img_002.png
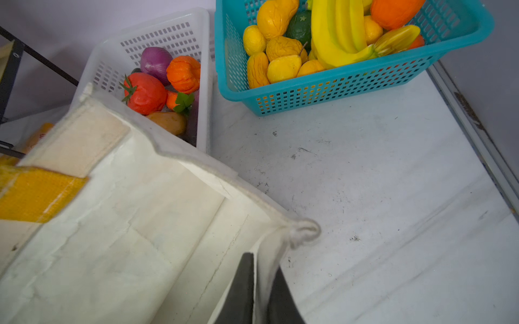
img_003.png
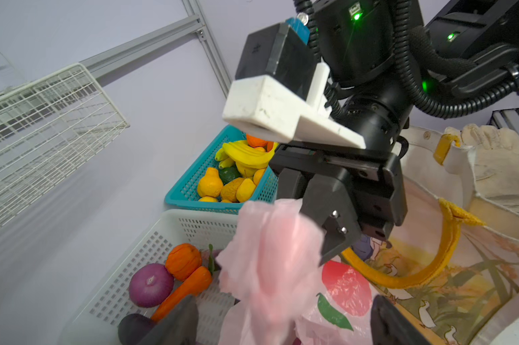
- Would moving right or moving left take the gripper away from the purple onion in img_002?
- right
